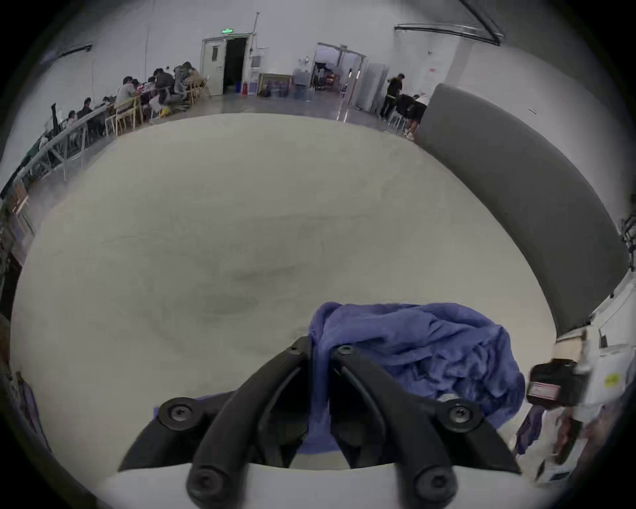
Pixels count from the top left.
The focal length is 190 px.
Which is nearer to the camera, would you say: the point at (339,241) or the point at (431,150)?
The point at (339,241).
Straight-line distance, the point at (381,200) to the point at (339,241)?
19.9cm.
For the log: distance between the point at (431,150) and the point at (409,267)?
111.8cm.
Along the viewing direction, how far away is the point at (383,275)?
29.6cm.
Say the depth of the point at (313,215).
34.7cm.
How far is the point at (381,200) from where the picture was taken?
43.4cm.
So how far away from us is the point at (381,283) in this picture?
28.5cm.
